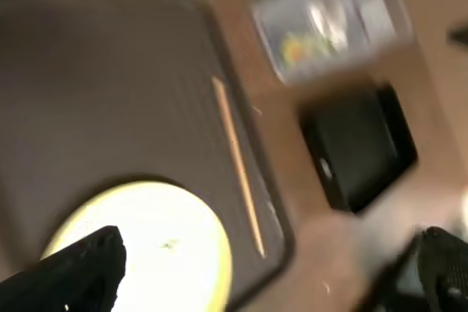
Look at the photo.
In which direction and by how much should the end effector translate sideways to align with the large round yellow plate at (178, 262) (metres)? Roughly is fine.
0.10 m to the left.
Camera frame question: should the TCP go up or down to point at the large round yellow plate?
Down.
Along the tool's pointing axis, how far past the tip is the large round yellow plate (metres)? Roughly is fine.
0.19 m.
